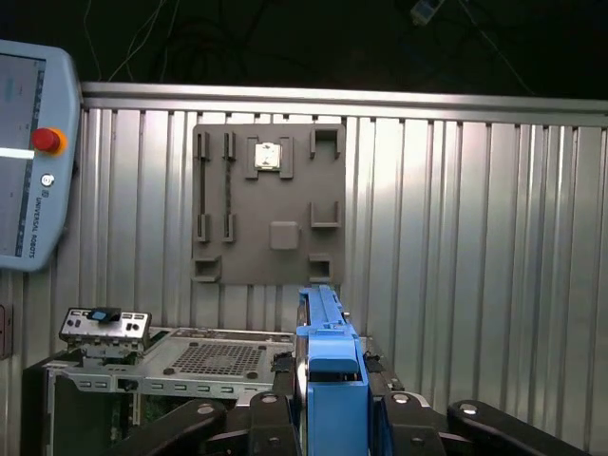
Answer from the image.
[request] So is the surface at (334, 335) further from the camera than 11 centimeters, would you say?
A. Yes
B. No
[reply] A
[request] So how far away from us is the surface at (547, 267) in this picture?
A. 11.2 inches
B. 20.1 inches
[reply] B
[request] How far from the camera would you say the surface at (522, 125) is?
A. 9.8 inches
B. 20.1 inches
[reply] B
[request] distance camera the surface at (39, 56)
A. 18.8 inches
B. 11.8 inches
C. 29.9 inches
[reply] A
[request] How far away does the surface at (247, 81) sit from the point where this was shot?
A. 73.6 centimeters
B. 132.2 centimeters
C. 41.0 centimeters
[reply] B
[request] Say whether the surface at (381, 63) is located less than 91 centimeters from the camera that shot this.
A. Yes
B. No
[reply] B
